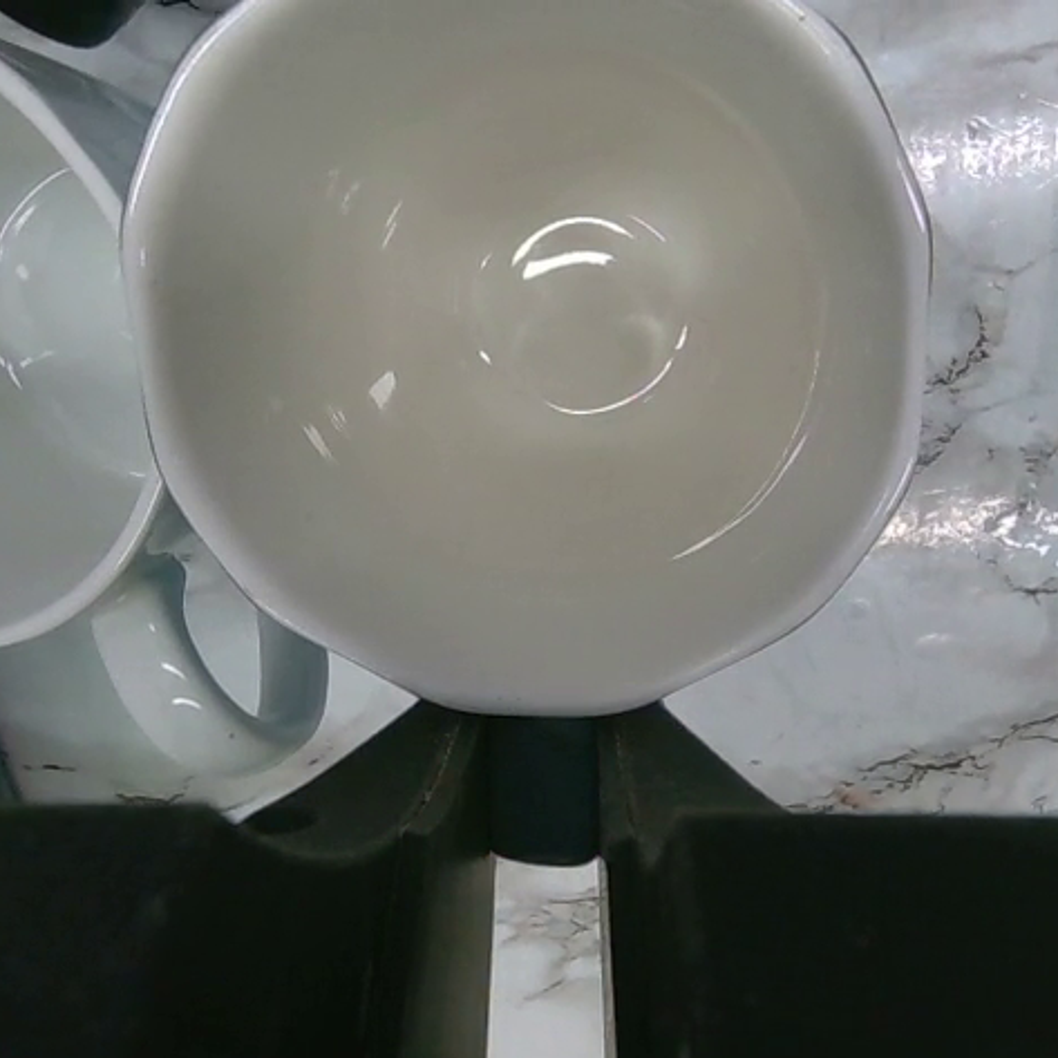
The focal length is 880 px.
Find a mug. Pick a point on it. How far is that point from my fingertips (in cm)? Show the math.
Where the fingertips would meet: pixel (552, 658), depth ≈ 14.9 cm
Mug: pixel (526, 300), depth ≈ 11.6 cm
Forward = object depth - fingertip depth = 11.6 - 14.9 = -3.3 cm
Right of the fingertips ≈ -0.2 cm
Down from the fingertips ≈ -5.1 cm
Straight-line distance = √(forward² + right² + down²) = √((-3.3)² + (-0.2)² + (-5.1)²) = 6.1 cm
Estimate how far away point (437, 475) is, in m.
0.110
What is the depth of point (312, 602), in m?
0.094
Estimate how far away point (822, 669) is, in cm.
22.1
